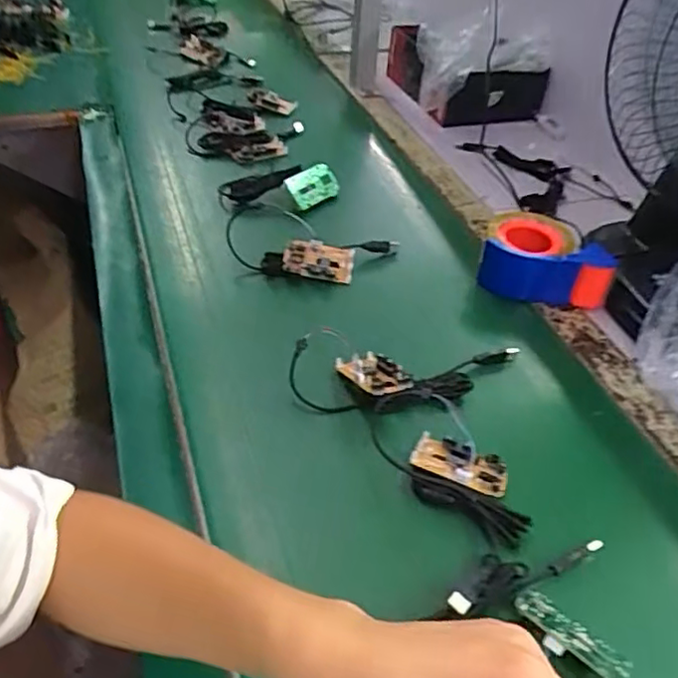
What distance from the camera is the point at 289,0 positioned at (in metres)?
1.969

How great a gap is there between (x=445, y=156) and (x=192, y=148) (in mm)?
418

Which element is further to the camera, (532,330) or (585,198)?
(585,198)

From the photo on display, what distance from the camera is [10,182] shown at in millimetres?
1544

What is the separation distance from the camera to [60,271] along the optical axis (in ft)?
5.045

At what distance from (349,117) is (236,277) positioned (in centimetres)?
61.4

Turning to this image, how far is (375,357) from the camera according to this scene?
64.2 cm

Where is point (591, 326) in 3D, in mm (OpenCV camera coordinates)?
(282, -14, 714)

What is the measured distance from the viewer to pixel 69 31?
59.26 inches

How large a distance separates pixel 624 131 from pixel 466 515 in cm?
38.6

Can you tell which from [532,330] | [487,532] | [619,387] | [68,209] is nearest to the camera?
[487,532]

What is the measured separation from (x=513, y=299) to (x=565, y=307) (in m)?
0.058

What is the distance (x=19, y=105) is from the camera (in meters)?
1.194

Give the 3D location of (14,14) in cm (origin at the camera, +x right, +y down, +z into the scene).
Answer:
(-78.3, -78.3, 153.7)

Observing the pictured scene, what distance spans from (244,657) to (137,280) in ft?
1.718

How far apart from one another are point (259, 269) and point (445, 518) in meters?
0.377

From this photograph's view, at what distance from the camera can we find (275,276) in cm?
75.4

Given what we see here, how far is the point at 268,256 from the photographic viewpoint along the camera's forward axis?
765 mm

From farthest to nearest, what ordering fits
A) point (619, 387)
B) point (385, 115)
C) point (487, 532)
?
1. point (385, 115)
2. point (619, 387)
3. point (487, 532)

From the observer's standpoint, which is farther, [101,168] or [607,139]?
[607,139]

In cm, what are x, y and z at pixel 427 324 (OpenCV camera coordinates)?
(10.4, -1.7, 74.3)

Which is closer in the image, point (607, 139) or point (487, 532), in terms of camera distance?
point (487, 532)

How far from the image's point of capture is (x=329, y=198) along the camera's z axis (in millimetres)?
906
